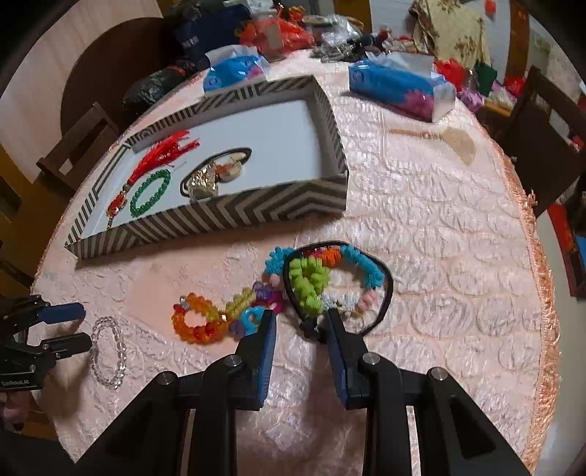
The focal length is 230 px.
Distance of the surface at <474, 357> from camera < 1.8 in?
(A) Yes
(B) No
B
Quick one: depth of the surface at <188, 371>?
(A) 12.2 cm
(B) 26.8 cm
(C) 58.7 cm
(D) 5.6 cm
A
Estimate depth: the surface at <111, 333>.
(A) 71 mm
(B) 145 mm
B
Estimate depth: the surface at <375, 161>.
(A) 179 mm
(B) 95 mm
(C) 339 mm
A
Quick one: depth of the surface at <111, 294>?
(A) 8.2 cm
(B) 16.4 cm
B
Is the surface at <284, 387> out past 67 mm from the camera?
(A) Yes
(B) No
A
